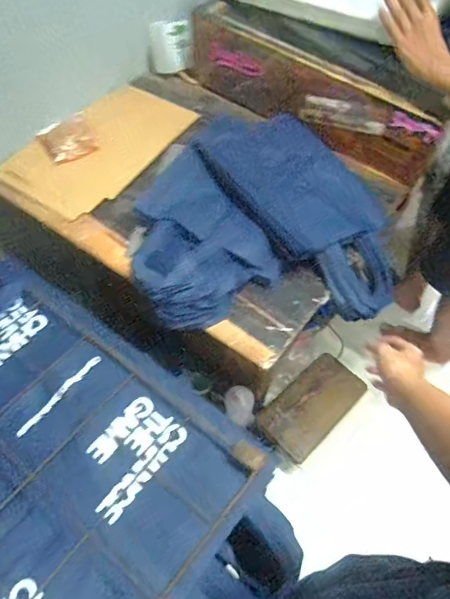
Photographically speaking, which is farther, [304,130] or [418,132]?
[304,130]

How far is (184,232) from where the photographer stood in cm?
81.1

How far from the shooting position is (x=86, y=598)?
53.1 centimetres

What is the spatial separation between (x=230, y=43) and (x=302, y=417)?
981 millimetres

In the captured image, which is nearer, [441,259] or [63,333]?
[63,333]

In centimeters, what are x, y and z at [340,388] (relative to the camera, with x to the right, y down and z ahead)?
(35.2, 27.4, 141.8)

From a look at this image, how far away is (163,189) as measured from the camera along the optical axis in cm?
92.3

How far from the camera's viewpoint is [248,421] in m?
1.34

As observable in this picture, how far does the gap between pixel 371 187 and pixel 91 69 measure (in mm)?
704

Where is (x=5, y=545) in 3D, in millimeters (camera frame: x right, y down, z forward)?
(-271, 304, 563)

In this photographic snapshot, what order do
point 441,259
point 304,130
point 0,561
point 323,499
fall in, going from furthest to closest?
point 441,259
point 323,499
point 304,130
point 0,561

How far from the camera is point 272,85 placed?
103.3 centimetres

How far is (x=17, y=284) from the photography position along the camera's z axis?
77.0 centimetres

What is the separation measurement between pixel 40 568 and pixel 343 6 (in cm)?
115.9

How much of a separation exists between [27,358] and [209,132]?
23.74 inches

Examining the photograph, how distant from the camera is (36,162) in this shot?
95.6 cm

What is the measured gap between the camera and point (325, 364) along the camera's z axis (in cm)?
143.5

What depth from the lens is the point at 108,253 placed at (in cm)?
85.3

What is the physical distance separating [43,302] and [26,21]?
0.68m

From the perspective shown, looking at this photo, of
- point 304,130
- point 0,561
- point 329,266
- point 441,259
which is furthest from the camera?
point 441,259

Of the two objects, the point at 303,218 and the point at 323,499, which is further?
the point at 323,499

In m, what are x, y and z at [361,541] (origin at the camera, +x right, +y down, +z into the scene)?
(0.381, 0.678, 1.289)

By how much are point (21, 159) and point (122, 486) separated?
70.2 centimetres
